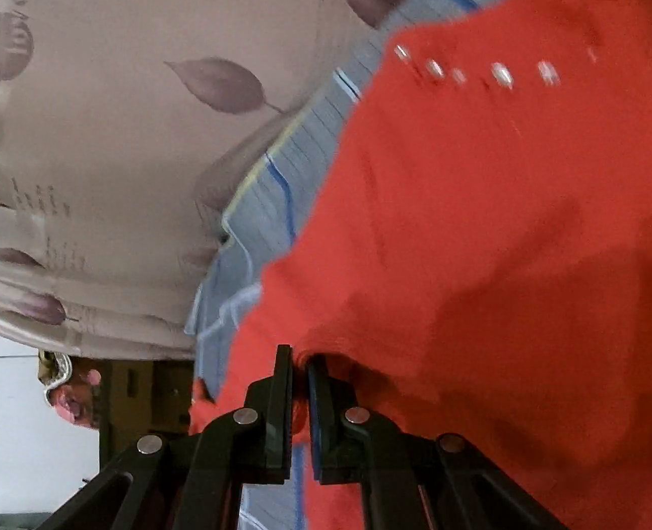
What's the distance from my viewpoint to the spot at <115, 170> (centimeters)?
Roughly 25.9 centimeters from the viewpoint.
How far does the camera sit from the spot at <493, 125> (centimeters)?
Looks like 9.2 centimeters.
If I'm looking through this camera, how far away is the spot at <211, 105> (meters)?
The camera is 0.232 meters from the spot at <211, 105>.
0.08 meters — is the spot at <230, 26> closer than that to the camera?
No.
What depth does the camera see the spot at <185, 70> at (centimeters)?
The depth is 19.5 centimeters.
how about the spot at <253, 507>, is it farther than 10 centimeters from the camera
Yes.
